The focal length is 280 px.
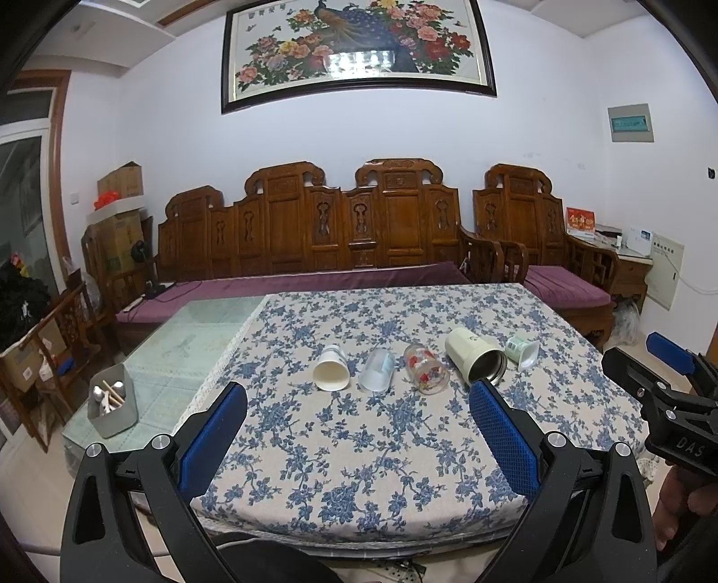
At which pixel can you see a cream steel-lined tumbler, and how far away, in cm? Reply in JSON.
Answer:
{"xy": [474, 361], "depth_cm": 45.4}

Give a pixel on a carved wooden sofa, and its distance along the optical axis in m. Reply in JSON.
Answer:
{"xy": [350, 233], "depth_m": 1.598}

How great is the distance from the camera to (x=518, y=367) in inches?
20.18

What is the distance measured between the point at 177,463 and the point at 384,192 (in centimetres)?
165.6

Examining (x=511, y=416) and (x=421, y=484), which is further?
(x=421, y=484)

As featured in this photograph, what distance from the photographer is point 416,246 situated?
1.590 metres

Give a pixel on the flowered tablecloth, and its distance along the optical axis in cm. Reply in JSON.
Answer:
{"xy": [359, 448], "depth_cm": 39.2}

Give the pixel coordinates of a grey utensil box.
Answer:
(112, 406)

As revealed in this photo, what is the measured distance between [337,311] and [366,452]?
51.6 centimetres

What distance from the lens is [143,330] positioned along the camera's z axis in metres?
1.183

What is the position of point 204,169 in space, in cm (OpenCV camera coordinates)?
(-107.6, -94.5, 153.7)

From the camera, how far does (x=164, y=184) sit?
1567 millimetres

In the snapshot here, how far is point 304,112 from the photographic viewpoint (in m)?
1.394

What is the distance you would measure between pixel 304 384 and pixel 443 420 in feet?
0.937

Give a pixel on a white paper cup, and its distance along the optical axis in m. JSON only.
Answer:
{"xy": [330, 368], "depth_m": 0.511}

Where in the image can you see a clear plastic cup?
[378, 371]

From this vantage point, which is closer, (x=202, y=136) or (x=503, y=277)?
(x=503, y=277)

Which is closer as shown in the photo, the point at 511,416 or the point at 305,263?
the point at 511,416

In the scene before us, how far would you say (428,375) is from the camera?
1.781 feet

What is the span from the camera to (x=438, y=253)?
1583 mm

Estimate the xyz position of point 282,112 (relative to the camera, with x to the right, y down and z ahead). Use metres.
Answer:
(-0.487, -1.222, 1.392)

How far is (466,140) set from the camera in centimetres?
141.4

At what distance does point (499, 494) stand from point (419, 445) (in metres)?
0.153
